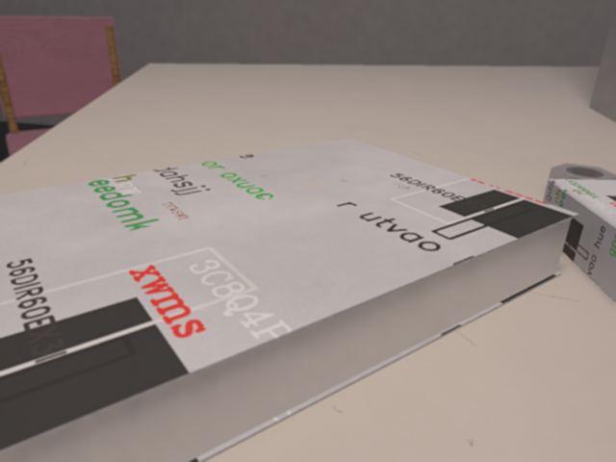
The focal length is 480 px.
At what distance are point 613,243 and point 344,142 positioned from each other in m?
0.155

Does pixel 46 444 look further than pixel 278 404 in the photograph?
No

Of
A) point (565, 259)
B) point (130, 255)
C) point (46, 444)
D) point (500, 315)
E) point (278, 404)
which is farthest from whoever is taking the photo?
point (565, 259)

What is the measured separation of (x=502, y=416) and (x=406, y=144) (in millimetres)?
301

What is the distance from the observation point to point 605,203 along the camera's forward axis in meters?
0.211

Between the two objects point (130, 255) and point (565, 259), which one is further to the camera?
point (565, 259)

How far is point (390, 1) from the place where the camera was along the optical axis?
2.936m

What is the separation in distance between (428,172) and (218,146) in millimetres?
202

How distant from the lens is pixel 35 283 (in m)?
0.138

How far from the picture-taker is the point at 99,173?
31.9 centimetres

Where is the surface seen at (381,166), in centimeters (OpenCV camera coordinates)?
(3.8, -3.3, 24.9)

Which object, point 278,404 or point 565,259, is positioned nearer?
point 278,404

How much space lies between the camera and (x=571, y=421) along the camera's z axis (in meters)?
0.133

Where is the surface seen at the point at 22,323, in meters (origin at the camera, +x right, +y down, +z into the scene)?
(-0.072, 0.023, 0.121)

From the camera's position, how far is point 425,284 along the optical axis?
15.1cm

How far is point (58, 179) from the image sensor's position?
12.08 inches

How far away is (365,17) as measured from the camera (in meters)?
3.005

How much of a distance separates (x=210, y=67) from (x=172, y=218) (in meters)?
0.779

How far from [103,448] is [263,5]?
338.2cm

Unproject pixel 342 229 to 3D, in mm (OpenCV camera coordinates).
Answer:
(13, -1, 177)

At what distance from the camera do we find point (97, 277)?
14.2 centimetres

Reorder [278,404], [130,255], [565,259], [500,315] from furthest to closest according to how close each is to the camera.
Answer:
[565,259]
[500,315]
[130,255]
[278,404]
